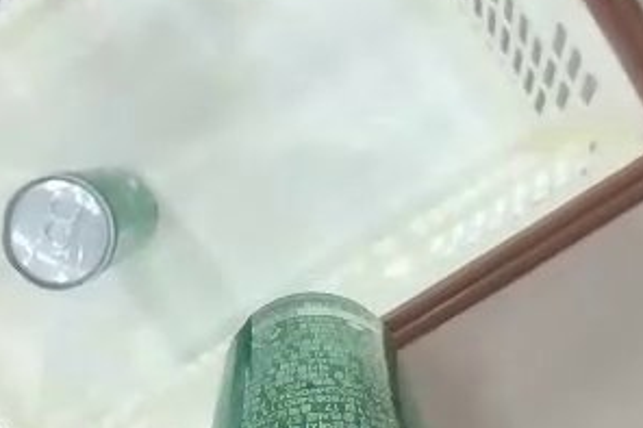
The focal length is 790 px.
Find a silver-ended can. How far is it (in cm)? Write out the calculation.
Position in the image: (72, 227)
Edge pixels: (54, 175), (102, 270)
Span in the image = sqrt((102 - 54)**2 + (270 - 175)**2) = 106 px
Physical span ~ 4.7 cm
Distance from the camera = focal length * physical span / span in the image = 790 * 4.7 / 106 = 35.0 cm
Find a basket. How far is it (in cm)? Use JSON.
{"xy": [333, 16], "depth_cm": 42.9}
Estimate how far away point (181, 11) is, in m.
0.433
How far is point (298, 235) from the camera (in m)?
0.457
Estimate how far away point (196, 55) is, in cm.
43.9
